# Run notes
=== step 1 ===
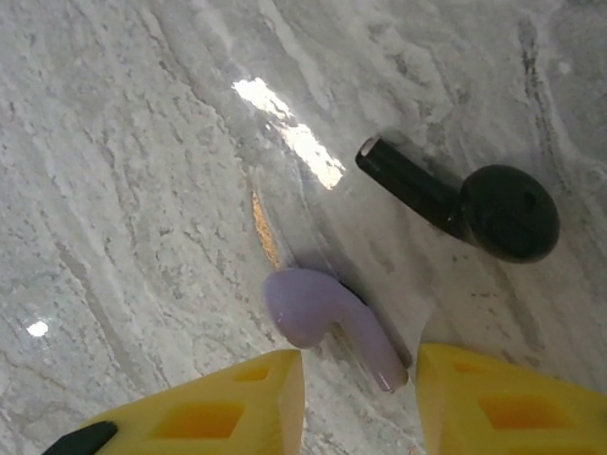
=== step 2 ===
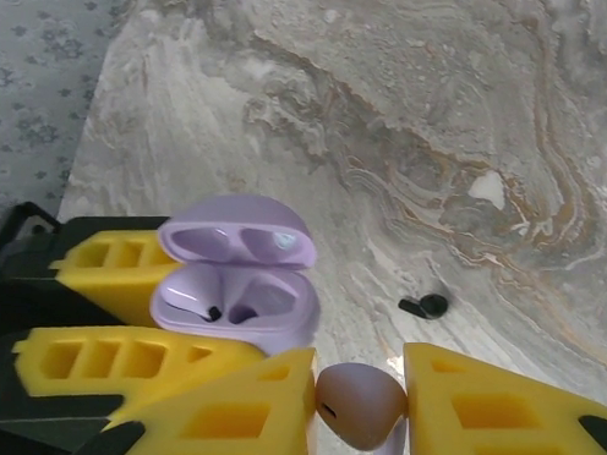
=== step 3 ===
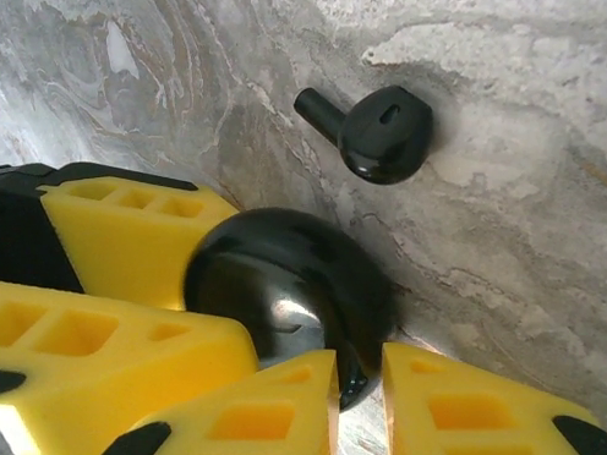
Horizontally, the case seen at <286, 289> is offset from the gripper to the left.
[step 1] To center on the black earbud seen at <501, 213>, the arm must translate right.
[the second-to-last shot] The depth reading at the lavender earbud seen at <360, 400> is 3 inches.
